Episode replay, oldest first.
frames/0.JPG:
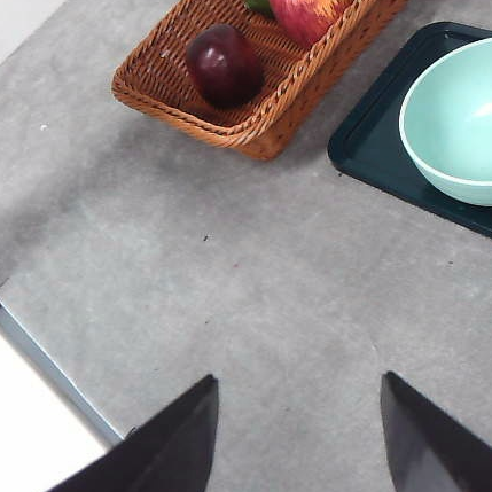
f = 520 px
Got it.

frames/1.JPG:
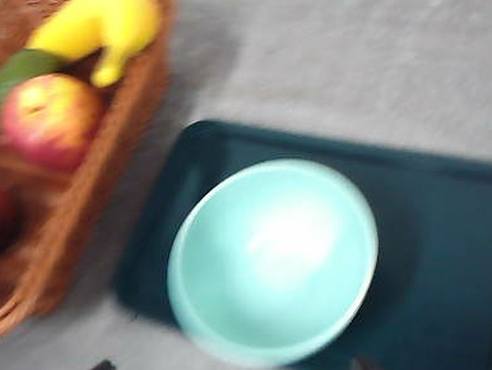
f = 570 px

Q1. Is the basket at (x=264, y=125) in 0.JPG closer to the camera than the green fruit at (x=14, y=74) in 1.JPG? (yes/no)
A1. yes

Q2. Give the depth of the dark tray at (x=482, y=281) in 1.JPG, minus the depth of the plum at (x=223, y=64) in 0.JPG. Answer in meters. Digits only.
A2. -0.100

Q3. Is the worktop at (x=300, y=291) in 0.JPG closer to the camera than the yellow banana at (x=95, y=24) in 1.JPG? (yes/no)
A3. yes

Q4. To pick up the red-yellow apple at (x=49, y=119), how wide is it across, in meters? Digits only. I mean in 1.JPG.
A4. 0.070

